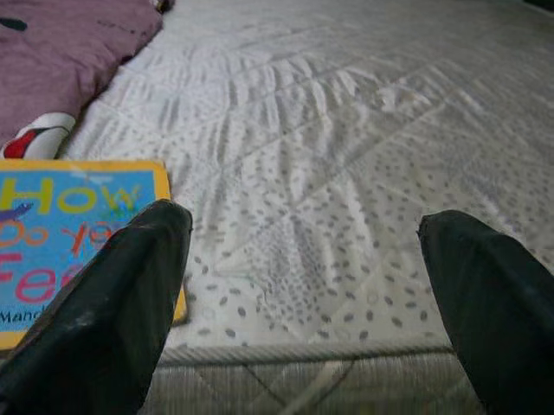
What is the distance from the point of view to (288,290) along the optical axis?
0.871 ft

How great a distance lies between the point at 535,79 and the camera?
692 millimetres

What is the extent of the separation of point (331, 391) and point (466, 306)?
0.591ft

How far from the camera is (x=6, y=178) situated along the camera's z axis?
29.9cm

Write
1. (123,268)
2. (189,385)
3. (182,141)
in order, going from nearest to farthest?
(123,268) < (189,385) < (182,141)

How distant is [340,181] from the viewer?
1.231 ft

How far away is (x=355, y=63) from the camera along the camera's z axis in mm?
668

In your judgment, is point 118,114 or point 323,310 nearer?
point 323,310

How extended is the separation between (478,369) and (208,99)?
19.06 inches

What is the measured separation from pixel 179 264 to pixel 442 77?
2.293ft

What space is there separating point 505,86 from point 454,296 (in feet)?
2.352

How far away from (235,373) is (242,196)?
169 mm

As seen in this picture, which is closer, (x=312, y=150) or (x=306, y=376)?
(x=306, y=376)

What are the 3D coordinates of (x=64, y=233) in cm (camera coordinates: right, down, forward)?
(-16.7, 2.3, 27.3)

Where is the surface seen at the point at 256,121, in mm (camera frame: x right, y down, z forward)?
(-28, -108, 462)

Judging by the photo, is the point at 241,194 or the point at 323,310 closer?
the point at 323,310

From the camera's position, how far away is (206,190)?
0.349 meters

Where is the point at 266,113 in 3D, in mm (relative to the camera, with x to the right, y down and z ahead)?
(-16, -123, 481)

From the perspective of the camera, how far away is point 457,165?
41.9 centimetres

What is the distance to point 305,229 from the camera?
1.041 feet

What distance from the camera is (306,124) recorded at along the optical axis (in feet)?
1.526

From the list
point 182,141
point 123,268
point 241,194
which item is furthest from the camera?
point 182,141

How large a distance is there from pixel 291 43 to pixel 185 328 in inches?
25.64
